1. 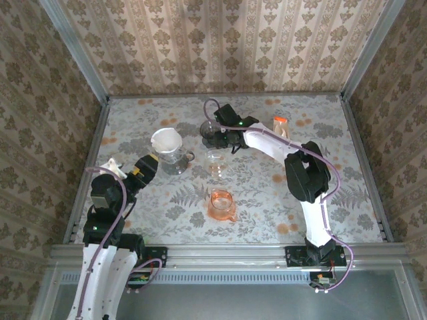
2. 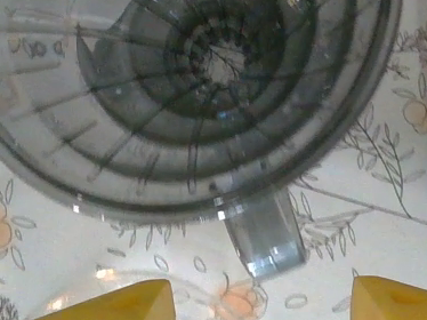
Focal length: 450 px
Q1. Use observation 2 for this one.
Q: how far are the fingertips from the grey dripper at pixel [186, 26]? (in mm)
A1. around 105 mm

